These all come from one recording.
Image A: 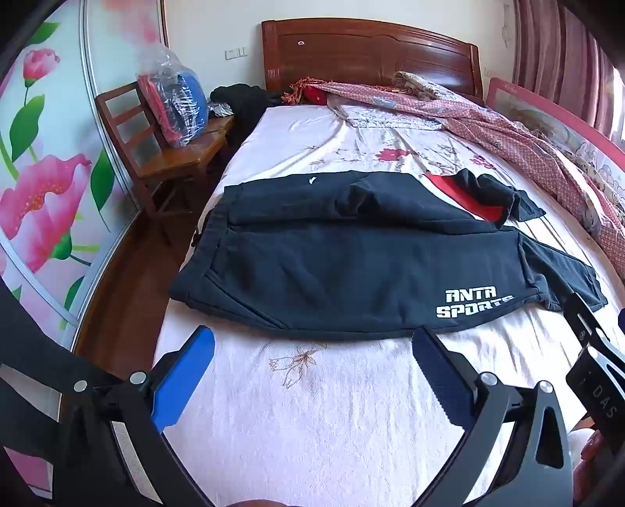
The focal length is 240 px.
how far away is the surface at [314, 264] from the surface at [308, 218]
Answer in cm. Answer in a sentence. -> A straight line from the surface at [308, 218] to the surface at [314, 264] would be 8.5 centimetres long.
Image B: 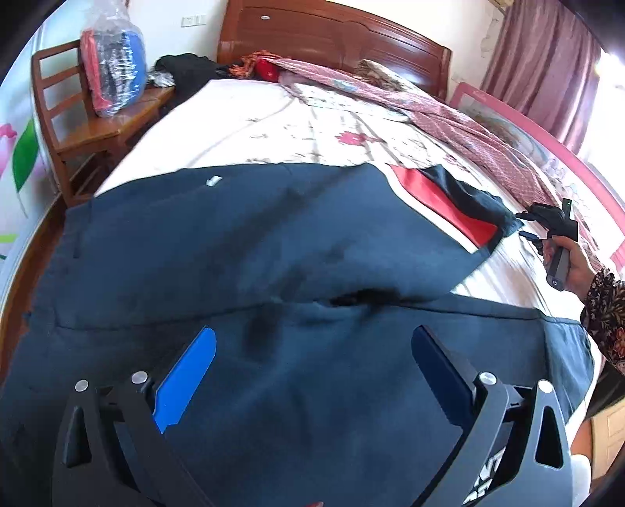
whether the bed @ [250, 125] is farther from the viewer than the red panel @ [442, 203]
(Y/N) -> Y
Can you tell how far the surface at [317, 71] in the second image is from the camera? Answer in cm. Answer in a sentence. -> The camera is separated from the surface at [317, 71] in the second image by 83.8 centimetres.
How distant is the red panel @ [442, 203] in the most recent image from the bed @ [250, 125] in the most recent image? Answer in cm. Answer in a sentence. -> Going straight from the bed @ [250, 125] in the most recent image to the red panel @ [442, 203] in the most recent image covers 39.1 centimetres.
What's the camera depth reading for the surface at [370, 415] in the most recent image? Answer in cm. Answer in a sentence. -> The surface at [370, 415] in the most recent image sits 12.8 centimetres from the camera.
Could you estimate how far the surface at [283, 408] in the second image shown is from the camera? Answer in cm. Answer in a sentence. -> The distance between the lens and the surface at [283, 408] in the second image shown is 11.8 centimetres.
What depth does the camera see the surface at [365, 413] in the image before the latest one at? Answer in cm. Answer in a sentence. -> The z-distance from the camera to the surface at [365, 413] in the image before the latest one is 19.7 centimetres.
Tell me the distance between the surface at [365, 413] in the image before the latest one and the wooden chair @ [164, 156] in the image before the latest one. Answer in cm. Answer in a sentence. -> The wooden chair @ [164, 156] in the image before the latest one lies at a distance from the surface at [365, 413] in the image before the latest one of about 116.7 centimetres.
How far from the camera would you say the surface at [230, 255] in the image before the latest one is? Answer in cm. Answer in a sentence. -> The range from the camera to the surface at [230, 255] in the image before the latest one is 31.1 centimetres.
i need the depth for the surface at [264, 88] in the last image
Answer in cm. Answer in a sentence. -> The distance between the camera and the surface at [264, 88] in the last image comes out to 76.6 centimetres.
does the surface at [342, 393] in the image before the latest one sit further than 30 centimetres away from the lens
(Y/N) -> N
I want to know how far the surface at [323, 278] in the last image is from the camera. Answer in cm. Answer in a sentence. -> The surface at [323, 278] in the last image is at a depth of 17.4 centimetres.
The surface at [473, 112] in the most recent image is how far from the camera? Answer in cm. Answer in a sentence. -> The camera sees the surface at [473, 112] in the most recent image at a depth of 122.7 centimetres.
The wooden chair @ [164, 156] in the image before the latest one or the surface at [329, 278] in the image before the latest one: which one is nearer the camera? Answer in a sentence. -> Between the wooden chair @ [164, 156] in the image before the latest one and the surface at [329, 278] in the image before the latest one, the one that comes first in depth is the surface at [329, 278] in the image before the latest one.
